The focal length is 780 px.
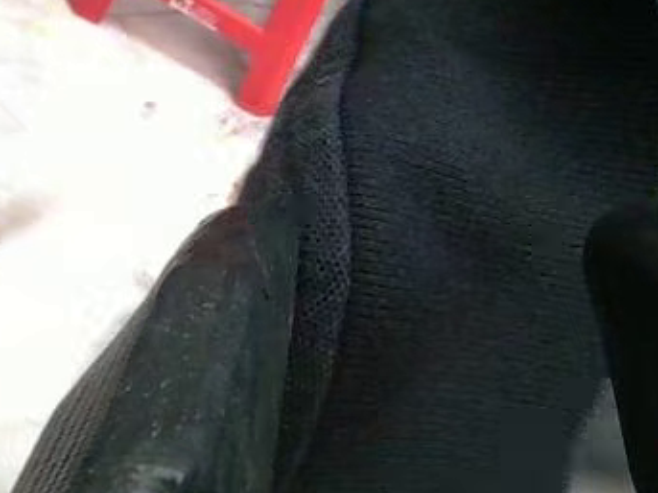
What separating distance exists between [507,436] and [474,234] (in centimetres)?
3.2

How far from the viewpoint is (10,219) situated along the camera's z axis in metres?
0.931

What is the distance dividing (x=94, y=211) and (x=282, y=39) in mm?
388

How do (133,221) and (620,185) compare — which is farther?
(133,221)

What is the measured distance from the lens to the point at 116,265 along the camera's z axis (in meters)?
0.967

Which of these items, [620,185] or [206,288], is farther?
[620,185]

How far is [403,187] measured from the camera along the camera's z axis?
0.349 ft

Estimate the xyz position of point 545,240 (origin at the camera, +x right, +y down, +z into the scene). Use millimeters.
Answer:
(31, -1, 110)

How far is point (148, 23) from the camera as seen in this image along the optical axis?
1.212m

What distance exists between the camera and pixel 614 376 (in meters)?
0.085

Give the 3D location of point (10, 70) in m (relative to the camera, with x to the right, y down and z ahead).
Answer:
(-0.418, -0.234, 1.036)

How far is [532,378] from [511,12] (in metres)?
0.057

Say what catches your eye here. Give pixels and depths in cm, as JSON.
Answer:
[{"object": "knit", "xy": [495, 213], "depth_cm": 10.9}]

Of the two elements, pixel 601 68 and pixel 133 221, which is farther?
pixel 133 221

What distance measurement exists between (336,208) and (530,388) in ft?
0.132

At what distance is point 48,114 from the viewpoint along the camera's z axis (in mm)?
1030

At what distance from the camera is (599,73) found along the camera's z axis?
11.2 centimetres

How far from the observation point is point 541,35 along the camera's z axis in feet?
0.381
